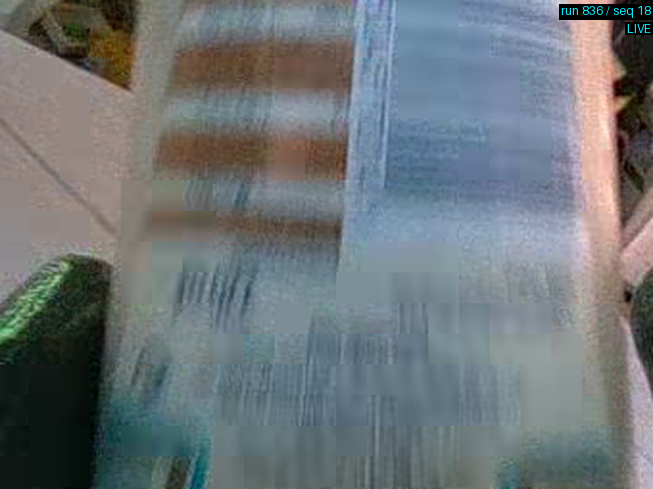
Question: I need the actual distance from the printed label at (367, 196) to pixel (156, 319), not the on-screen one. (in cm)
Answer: Best guess: 2.3 cm.

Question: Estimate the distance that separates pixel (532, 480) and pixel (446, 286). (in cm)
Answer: Looks like 2.0 cm.

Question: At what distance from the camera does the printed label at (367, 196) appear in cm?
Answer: Looks like 7.3 cm.

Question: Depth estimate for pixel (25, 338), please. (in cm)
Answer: 7.3 cm.

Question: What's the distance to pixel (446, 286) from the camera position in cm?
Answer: Approximately 7.2 cm.

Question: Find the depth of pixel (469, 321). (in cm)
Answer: I'd say 7.2 cm.

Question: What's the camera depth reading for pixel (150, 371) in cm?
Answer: The camera is 7.3 cm from pixel (150, 371).

